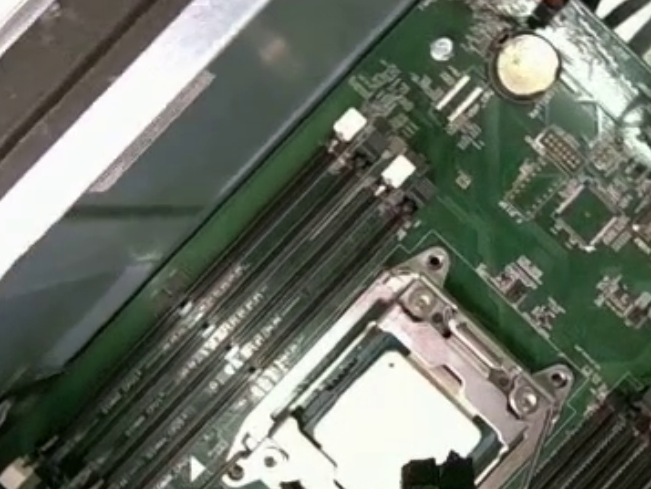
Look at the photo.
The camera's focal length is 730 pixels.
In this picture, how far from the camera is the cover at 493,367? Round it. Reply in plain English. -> Looking through the camera, the cover at 493,367 is about 23 centimetres away.
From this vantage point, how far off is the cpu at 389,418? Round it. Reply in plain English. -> In this image, the depth of the cpu at 389,418 is roughly 23 centimetres.
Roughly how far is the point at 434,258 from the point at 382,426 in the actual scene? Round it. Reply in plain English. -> distance from the point at 434,258 to the point at 382,426 is roughly 6 centimetres
